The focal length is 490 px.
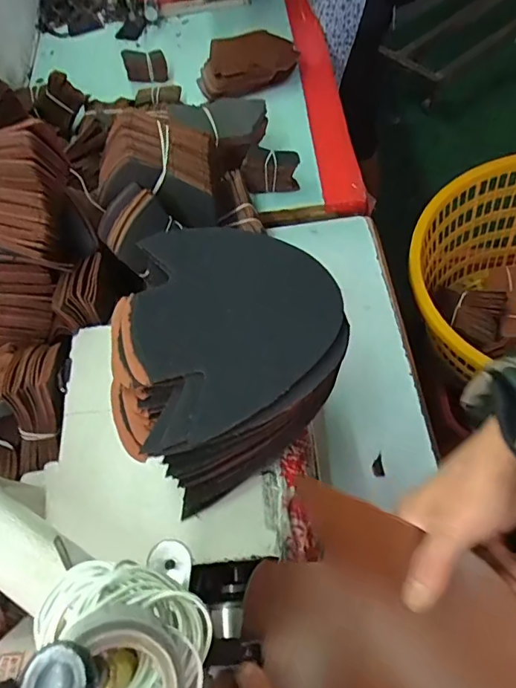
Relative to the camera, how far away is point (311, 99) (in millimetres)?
804

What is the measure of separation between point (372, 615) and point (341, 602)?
0.021 m

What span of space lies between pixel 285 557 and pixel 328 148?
58.4cm

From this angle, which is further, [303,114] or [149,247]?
[303,114]

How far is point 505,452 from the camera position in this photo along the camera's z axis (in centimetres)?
30.0

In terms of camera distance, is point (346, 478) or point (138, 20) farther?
point (138, 20)

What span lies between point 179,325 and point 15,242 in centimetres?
16.7

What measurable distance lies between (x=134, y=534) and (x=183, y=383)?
0.408 feet

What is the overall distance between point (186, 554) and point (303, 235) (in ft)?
1.512

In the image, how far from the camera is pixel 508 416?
0.984 ft

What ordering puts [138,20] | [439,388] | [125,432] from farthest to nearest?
[439,388]
[138,20]
[125,432]

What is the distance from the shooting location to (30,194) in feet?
1.434

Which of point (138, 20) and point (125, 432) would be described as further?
point (138, 20)

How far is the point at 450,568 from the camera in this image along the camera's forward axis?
0.978 ft

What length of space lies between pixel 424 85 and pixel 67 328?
170.9 cm

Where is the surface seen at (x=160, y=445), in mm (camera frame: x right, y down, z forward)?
(-74, 77, 373)

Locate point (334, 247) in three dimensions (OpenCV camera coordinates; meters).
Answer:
(0.106, -0.133, 0.682)

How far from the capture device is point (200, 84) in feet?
2.665

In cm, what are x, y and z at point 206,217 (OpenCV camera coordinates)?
(-6.0, -14.7, 57.4)

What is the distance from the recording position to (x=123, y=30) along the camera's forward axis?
0.916 m

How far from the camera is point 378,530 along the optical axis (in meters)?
0.335

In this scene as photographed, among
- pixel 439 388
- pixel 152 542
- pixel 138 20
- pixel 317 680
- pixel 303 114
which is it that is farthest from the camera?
pixel 439 388

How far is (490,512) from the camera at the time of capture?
0.964 ft
